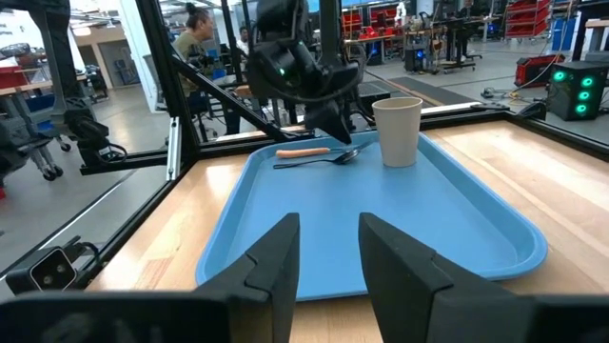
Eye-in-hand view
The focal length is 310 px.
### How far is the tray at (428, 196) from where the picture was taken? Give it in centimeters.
Depth: 42.2 cm.

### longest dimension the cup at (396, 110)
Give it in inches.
About 4.5 in, I think.

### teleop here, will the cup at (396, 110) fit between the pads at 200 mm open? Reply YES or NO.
YES

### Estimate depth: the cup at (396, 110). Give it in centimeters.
About 47.7 cm.

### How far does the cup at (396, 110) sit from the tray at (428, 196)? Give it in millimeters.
My estimate is 143 mm.

